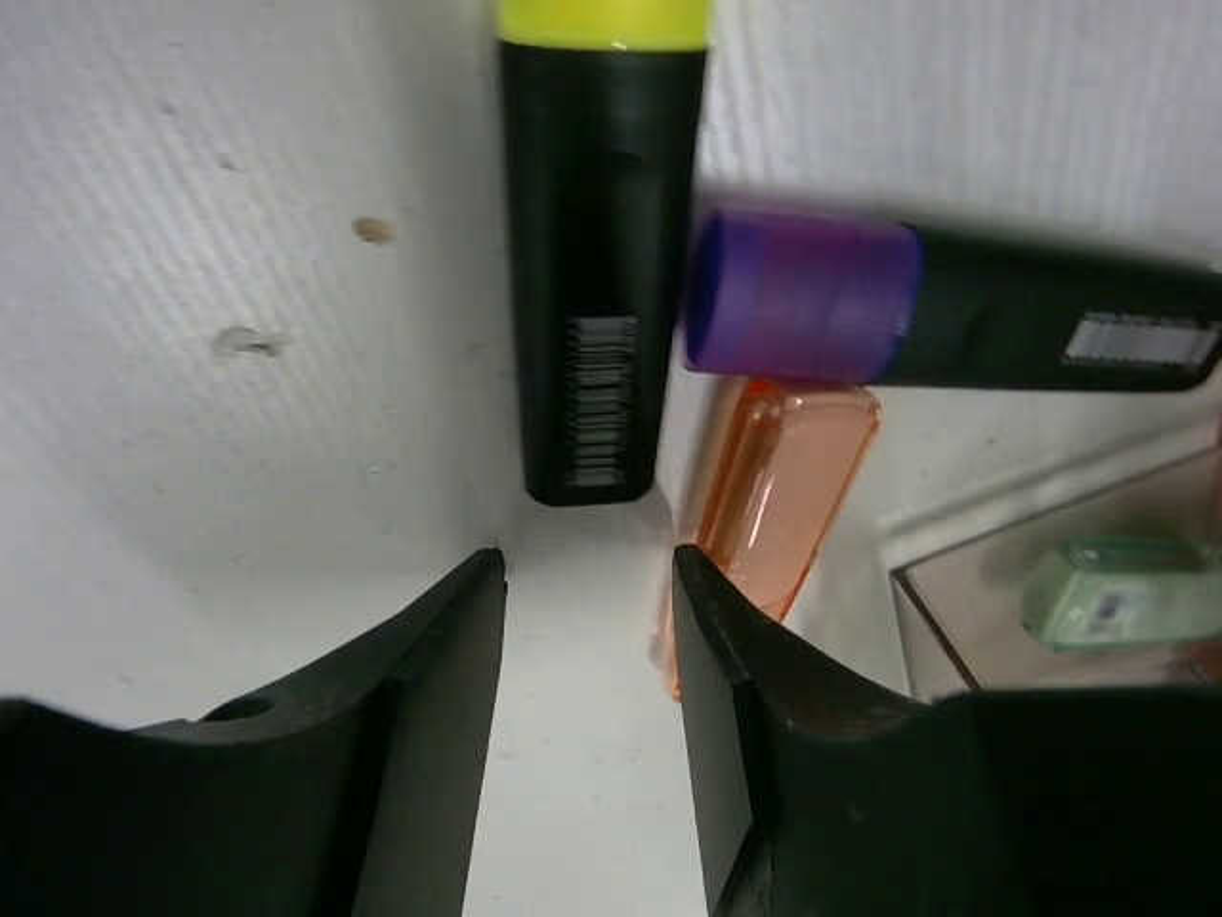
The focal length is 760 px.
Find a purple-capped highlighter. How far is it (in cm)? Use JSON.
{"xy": [795, 295], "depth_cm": 11.2}
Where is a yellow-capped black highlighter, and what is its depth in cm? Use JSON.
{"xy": [600, 75], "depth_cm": 9.1}
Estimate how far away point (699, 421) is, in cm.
14.1
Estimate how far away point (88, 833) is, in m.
0.037
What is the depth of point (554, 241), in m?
0.103
